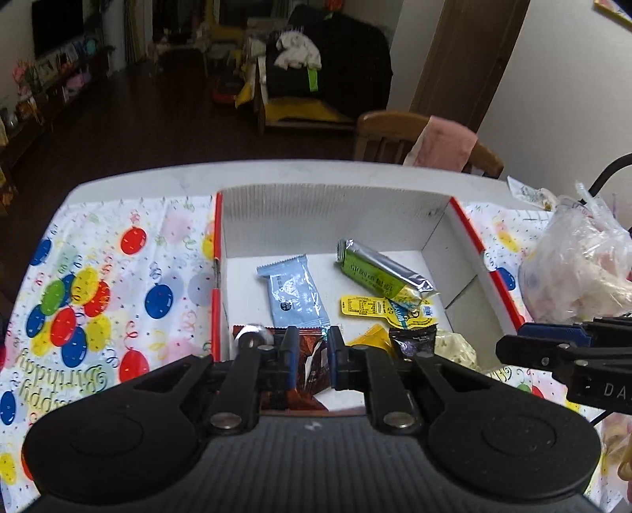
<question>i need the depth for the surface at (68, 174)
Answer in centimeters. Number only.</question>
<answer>145.6</answer>
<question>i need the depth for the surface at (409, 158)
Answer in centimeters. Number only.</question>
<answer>79.9</answer>
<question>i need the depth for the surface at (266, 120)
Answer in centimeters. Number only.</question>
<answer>179.2</answer>
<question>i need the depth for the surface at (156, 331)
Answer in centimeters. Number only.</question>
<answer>28.8</answer>
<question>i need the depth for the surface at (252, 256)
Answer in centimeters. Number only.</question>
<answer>36.7</answer>
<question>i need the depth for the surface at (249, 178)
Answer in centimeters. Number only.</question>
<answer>46.6</answer>
